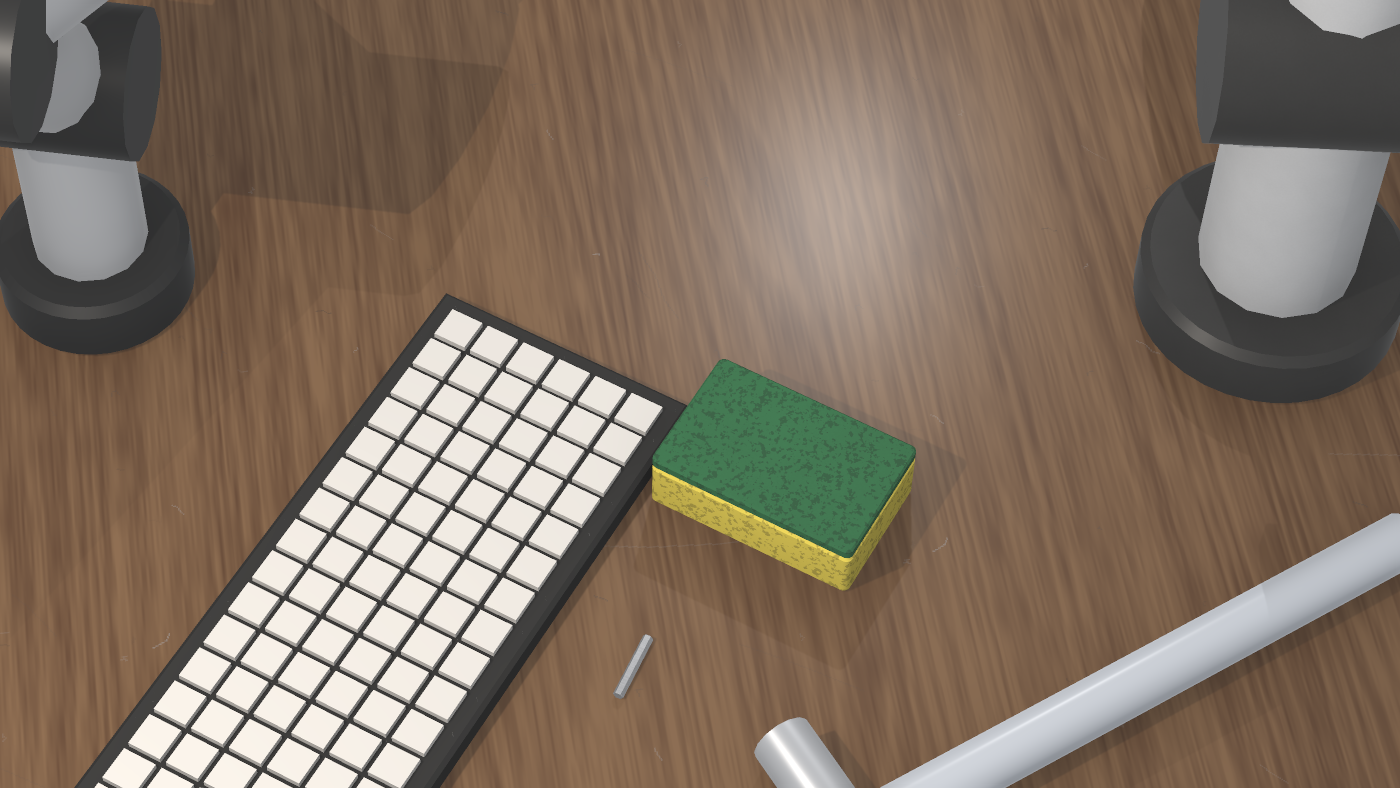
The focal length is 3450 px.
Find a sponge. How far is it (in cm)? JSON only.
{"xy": [783, 473], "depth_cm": 152.2}
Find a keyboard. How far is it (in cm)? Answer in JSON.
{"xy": [403, 572], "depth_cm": 151.1}
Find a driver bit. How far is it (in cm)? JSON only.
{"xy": [633, 666], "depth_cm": 149.7}
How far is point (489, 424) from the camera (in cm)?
155.4
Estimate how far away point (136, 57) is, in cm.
147.6
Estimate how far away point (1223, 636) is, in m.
1.489
